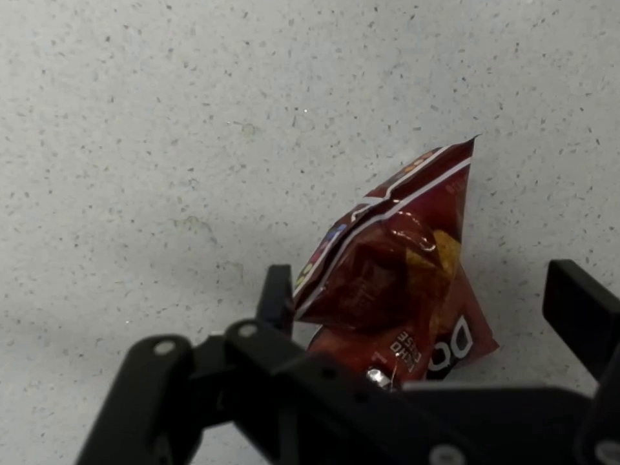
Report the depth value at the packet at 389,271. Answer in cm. 19.6 cm
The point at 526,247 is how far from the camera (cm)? 26.8 cm
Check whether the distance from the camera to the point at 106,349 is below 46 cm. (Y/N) Y
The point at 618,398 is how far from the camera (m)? 0.078 m
